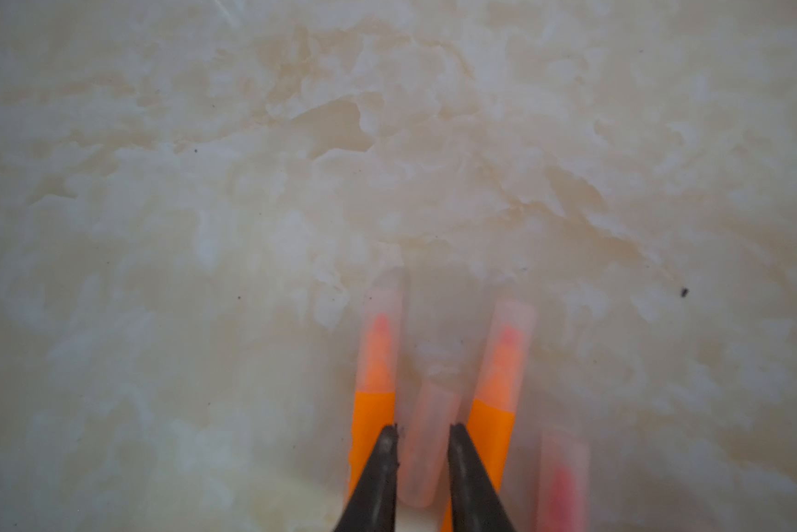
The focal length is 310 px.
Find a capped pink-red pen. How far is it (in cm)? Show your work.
Position in the image: (562, 487)
Endpoints: (539, 485), (587, 488)
Span in the image = √((587 - 539)² + (488 - 485)²) = 48 px
Real span ≈ 1.7 cm
Depth = focal length × real span / span in the image = 310 × 1.7 / 48 = 11.0 cm
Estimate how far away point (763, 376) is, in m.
0.111
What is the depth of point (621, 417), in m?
0.112
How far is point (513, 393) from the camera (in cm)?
11.2
